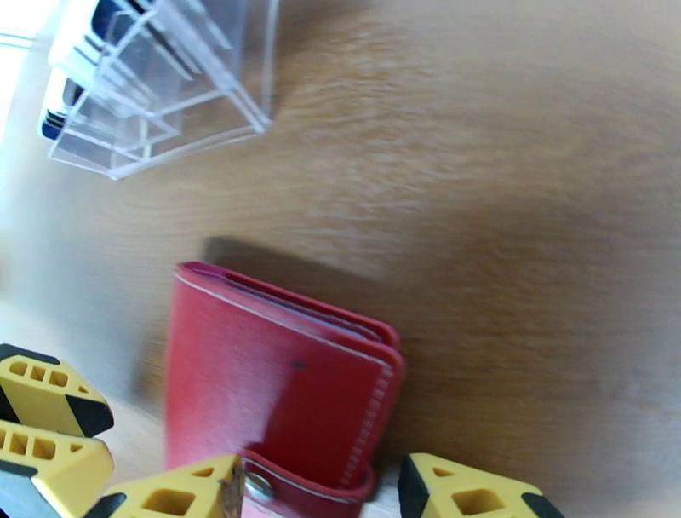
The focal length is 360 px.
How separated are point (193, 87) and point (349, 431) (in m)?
0.131

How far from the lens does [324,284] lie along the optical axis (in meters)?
0.101

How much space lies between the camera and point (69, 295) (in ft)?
0.579

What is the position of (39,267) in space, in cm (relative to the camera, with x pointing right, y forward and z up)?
(-23.6, 20.5, 1.0)

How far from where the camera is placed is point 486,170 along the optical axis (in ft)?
0.268

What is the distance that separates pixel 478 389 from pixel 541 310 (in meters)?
0.026

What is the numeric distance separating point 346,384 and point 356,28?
10.4 centimetres

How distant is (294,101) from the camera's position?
0.332ft

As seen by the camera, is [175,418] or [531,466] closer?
[531,466]

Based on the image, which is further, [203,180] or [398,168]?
[203,180]

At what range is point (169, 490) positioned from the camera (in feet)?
0.205

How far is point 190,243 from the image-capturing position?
12.3 cm

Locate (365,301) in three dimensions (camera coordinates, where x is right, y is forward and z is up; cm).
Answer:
(0.8, 9.7, -0.5)

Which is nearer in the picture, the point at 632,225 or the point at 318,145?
the point at 632,225

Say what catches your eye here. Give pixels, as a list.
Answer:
- clear plastic stand (170, 77)

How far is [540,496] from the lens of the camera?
0.058 metres

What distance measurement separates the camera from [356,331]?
9.0 cm

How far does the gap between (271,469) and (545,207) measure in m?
0.102
